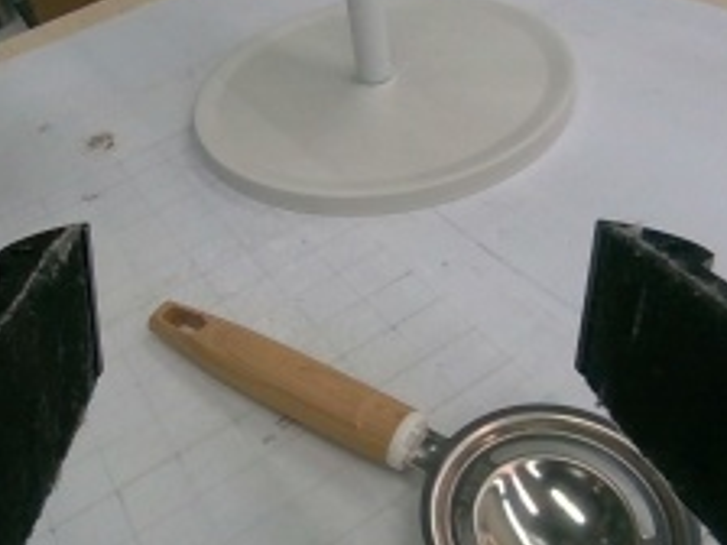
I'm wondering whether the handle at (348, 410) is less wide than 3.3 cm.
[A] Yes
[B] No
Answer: [A]
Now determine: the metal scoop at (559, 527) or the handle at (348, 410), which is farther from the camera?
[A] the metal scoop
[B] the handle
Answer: [B]
